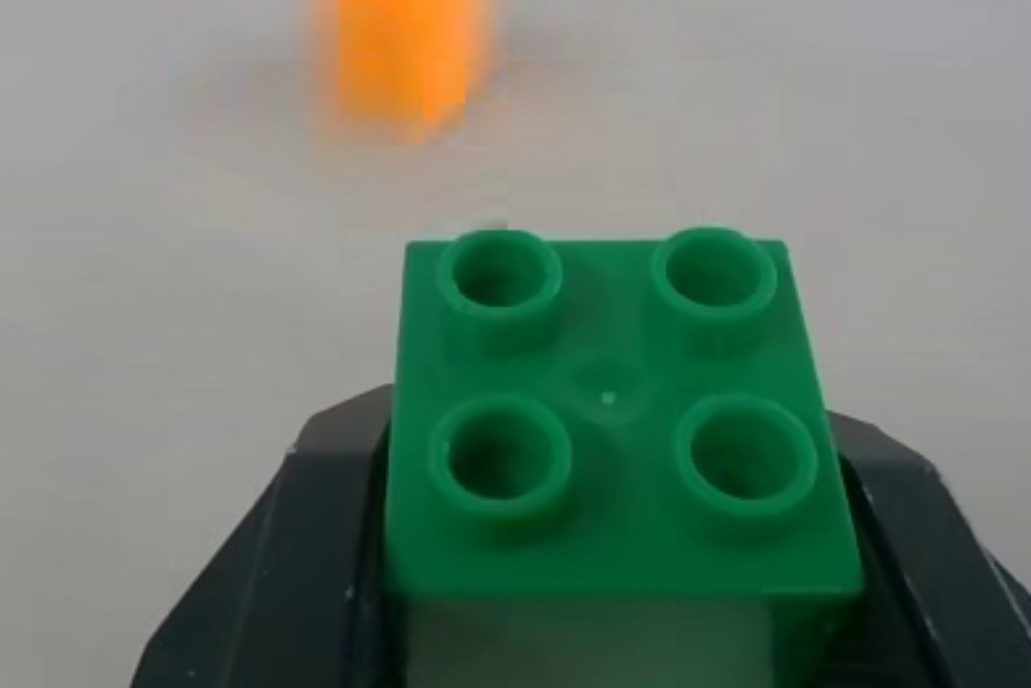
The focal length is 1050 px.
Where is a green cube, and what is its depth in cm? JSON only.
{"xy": [617, 509], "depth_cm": 7.1}
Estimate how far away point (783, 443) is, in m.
0.07
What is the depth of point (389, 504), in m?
0.07
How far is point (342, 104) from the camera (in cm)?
25.6
